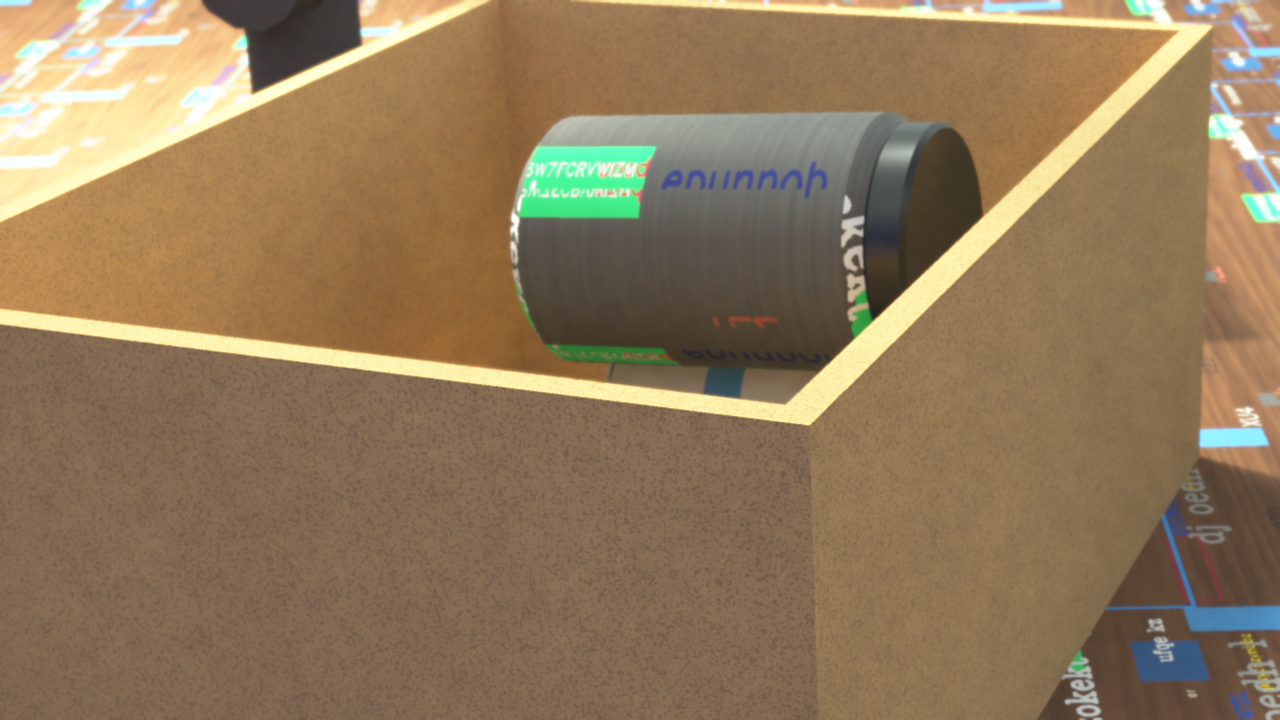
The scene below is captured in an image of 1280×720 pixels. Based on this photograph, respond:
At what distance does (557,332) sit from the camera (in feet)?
2.763

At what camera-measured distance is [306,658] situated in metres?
0.631

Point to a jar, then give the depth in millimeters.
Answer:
(732, 233), 795 millimeters

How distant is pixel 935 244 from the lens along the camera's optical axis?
0.799 metres

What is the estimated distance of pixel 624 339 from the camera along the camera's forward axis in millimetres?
833

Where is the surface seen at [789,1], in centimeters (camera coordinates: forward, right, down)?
(173.6, 10.7, -25.8)

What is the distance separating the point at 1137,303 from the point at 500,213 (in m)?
0.302

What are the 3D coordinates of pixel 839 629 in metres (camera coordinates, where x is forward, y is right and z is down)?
(0.575, 0.048, 0.064)

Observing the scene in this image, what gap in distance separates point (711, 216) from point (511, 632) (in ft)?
0.779

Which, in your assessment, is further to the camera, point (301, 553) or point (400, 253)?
point (400, 253)

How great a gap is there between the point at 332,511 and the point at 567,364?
16.98 inches

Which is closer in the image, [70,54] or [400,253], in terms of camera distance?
[400,253]

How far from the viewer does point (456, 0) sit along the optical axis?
5.903ft

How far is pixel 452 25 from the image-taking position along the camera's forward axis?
3.146 ft

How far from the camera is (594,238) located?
2.684ft

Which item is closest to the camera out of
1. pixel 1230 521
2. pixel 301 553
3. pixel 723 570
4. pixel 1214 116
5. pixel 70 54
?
pixel 723 570

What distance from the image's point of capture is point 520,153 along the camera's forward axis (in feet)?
3.318

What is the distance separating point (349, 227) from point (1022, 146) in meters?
0.256
